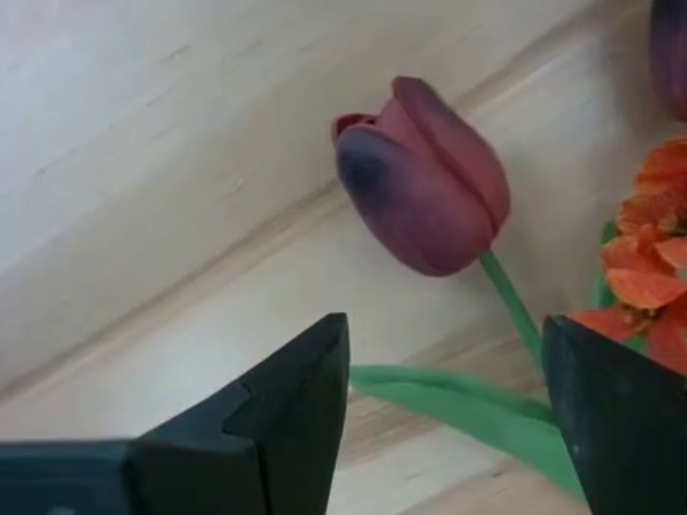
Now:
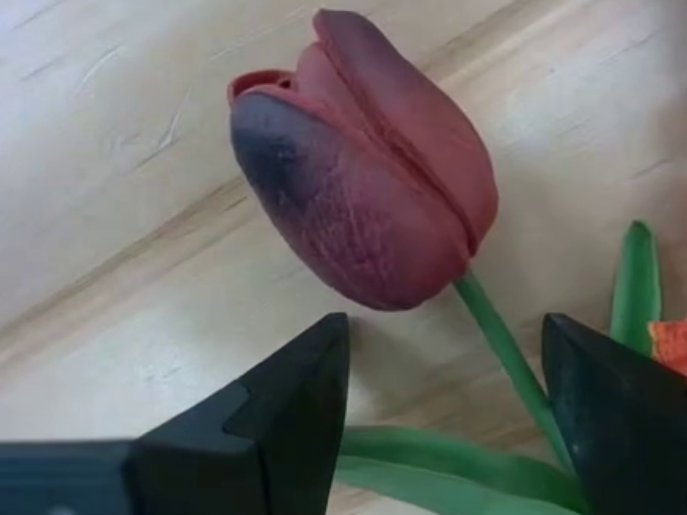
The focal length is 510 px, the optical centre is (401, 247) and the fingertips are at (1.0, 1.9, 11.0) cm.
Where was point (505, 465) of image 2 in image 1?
[514, 403]
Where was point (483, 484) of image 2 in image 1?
[500, 406]
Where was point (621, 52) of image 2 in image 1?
[563, 114]
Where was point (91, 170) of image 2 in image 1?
[201, 194]
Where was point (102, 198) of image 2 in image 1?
[206, 215]
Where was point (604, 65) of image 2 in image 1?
[553, 123]
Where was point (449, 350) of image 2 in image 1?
[473, 310]
